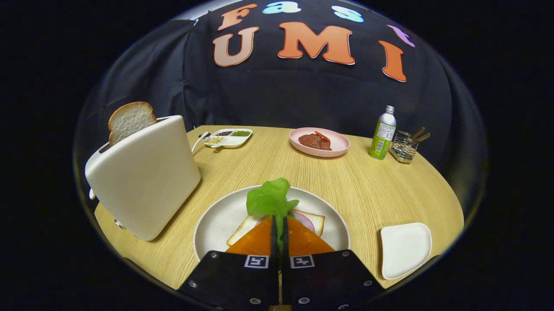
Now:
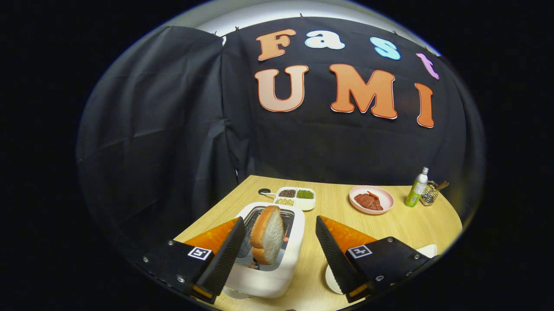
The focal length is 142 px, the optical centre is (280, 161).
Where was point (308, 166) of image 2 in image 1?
[259, 115]
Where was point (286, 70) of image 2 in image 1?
[239, 32]
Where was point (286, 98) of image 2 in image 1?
[237, 53]
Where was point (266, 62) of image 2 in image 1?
[224, 30]
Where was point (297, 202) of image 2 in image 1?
[228, 139]
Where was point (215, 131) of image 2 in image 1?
[174, 91]
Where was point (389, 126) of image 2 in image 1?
[347, 72]
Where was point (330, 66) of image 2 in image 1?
[280, 24]
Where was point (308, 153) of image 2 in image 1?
[259, 101]
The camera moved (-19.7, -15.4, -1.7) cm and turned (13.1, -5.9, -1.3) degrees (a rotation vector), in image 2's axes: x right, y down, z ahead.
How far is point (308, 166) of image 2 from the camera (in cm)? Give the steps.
Same point in image 1: (259, 115)
Lens distortion: too large to triangulate
Estimated depth ≈ 83.4 cm
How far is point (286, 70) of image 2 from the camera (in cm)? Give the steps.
Same point in image 1: (239, 32)
Lens distortion: too large to triangulate
Estimated depth ≈ 64.8 cm
